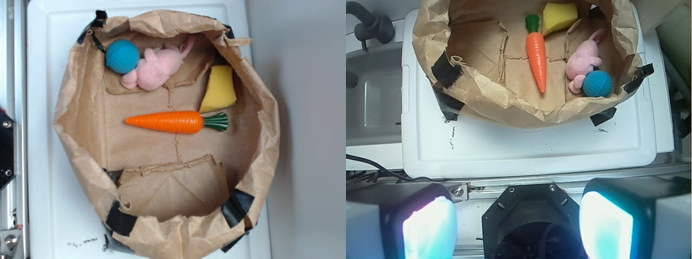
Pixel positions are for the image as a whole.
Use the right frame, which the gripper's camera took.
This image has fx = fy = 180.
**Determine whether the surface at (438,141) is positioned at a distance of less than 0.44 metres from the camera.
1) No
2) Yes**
2

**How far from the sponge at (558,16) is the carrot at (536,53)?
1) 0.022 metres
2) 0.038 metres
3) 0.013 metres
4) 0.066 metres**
4

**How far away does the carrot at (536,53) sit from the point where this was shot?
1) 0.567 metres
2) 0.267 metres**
2

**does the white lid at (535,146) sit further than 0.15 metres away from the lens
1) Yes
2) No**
1

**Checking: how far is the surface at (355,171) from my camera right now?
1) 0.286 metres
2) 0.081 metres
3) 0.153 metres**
1

